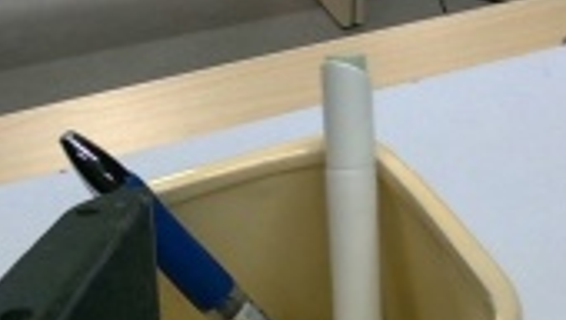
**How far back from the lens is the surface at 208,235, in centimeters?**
~19.4 cm

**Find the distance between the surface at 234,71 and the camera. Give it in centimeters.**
~48.6 cm

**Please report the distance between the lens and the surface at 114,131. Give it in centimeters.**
~43.6 cm

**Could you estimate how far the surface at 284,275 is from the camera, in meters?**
~0.208 m

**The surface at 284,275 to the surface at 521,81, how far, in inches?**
~10.5 in

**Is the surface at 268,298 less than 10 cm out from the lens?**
no

